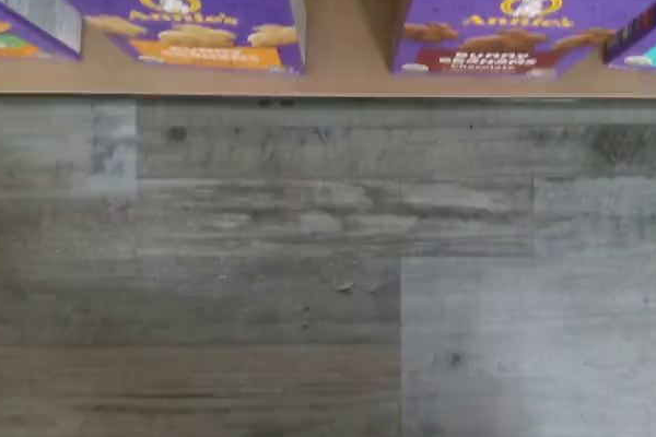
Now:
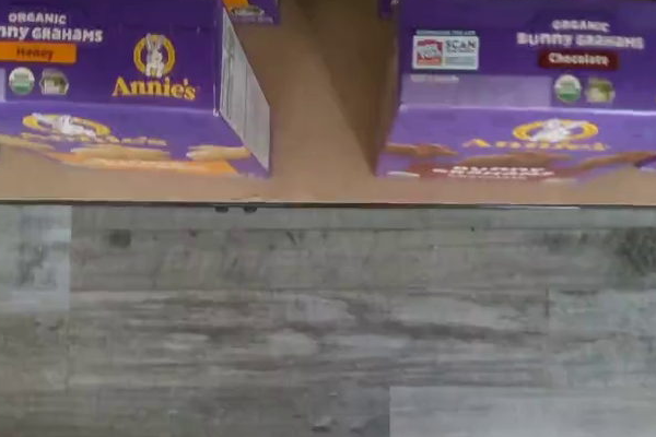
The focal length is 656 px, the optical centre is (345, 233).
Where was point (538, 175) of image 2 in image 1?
[524, 64]
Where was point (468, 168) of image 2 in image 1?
[467, 55]
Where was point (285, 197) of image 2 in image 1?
[317, 91]
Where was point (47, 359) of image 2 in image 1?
[118, 234]
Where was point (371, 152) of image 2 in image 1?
[387, 51]
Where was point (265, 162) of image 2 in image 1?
[303, 58]
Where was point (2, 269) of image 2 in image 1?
[79, 159]
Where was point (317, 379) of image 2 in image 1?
[341, 251]
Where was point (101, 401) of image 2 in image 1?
[163, 268]
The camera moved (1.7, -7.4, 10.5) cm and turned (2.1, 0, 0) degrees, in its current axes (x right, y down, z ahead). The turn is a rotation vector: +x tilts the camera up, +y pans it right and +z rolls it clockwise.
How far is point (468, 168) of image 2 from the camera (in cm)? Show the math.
Match in image 1: (467, 55)
Lens distortion: small
Corrected for the turn = (467, 55) rotated by (-2.1, 0, 0) degrees = (466, 81)
Shift in y = 81 - 168 = -87 px
Pixels from centre = 81 - 233 = -152 px
Depth = (focal length · move down - pixels from centre · move ahead) / shift = (656 · (-7.4) - (-152) · 10.5) / (-87) = (-4854.4 - (-1596)) / (-87) = -3258.4 / (-87) = 37.5 cm
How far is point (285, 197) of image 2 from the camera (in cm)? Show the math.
Match in image 1: (317, 91)
Lens distortion: small
Corrected for the turn = (317, 91) rotated by (-2.1, 0, 0) degrees = (317, 116)
Shift in y = 116 - 197 = -81 px
Pixels from centre = 116 - 233 = -117 px
Depth = (focal length · move down - pixels from centre · move ahead) / shift = (656 · (-7.4) - (-117) · 10.5) / (-81) = (-4854.4 - (-1228.5)) / (-81) = -3625.9 / (-81) = 44.8 cm
